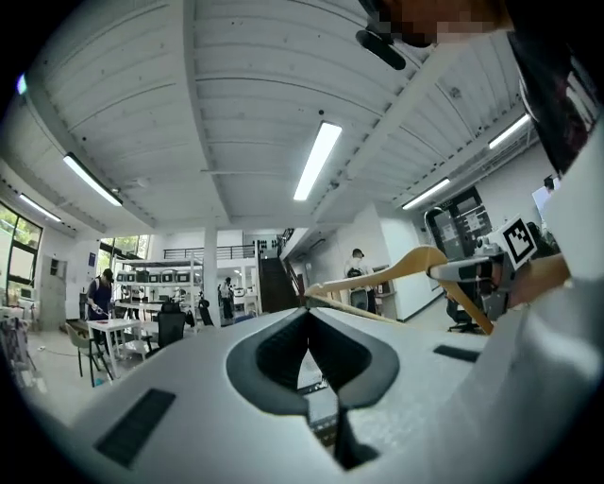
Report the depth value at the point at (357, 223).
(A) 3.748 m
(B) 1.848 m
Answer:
A
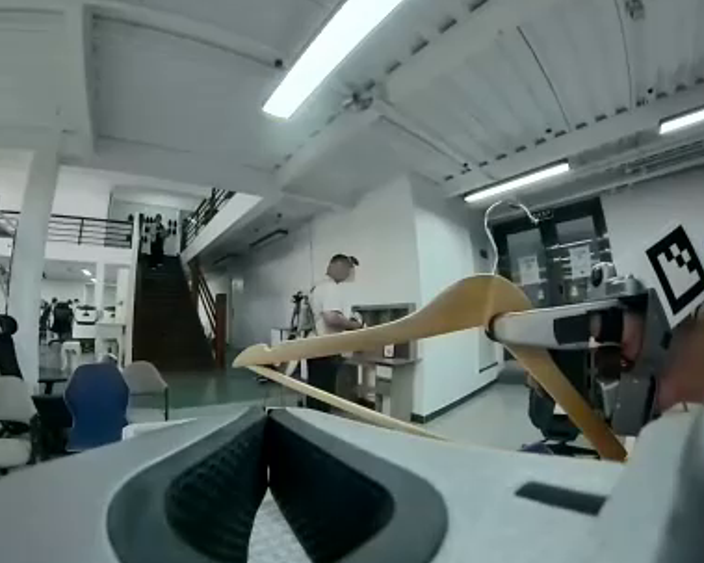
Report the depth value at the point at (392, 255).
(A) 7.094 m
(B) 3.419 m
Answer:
B
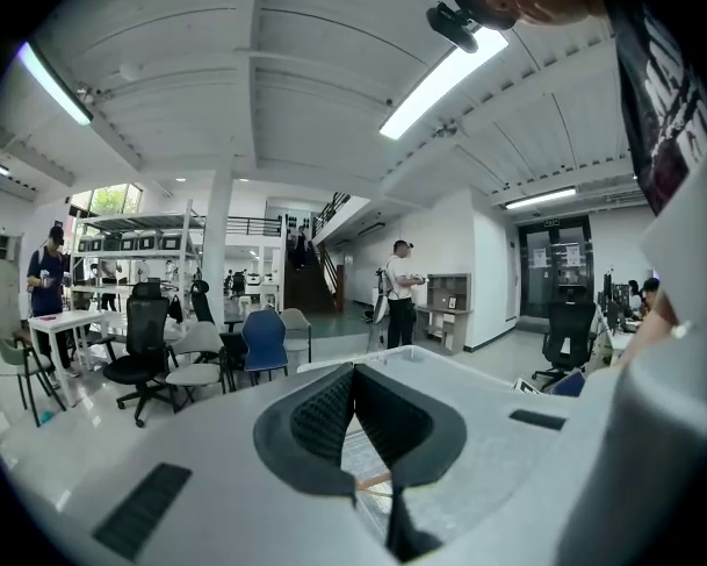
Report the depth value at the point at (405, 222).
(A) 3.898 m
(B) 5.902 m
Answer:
A
